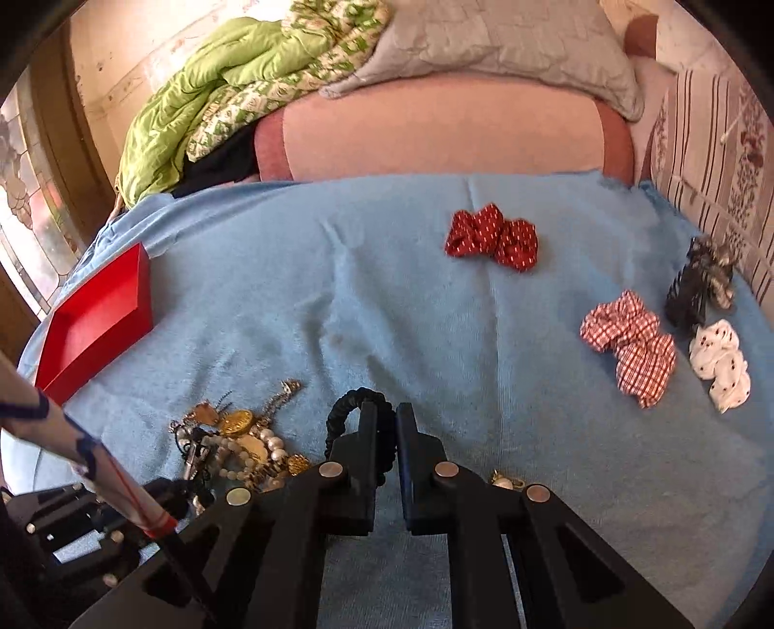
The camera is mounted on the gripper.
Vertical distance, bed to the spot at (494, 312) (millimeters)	0
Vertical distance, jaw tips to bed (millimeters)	45
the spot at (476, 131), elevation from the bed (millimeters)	65
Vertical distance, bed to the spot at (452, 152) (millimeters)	25
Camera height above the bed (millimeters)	166
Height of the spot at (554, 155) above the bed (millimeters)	36
